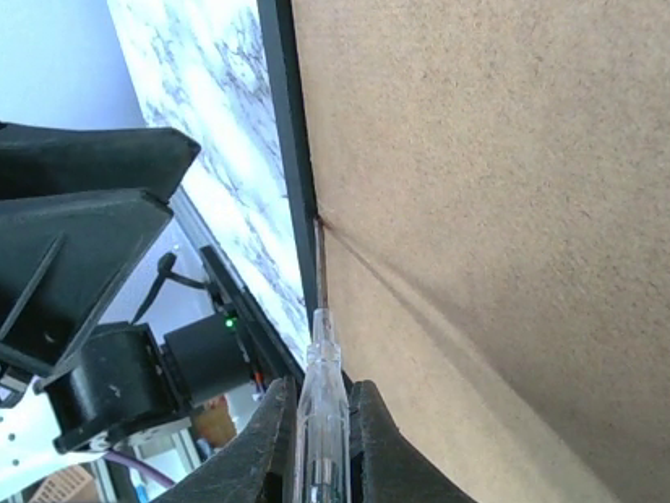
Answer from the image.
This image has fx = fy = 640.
In terms of depth, which comes first from the camera: the surface at (373, 341) or the surface at (506, 128)?
the surface at (506, 128)
In terms of depth, which comes first from the camera: the surface at (49, 276) or the surface at (432, 94)?
the surface at (432, 94)
In terms of depth, which comes first from the camera: the surface at (137, 83) or the surface at (479, 325)?
the surface at (479, 325)
Is the surface at (15, 80) out past 14 inches from the camera?
yes
What distance separates the surface at (15, 80) from the surface at (49, 276)?
18.2 inches
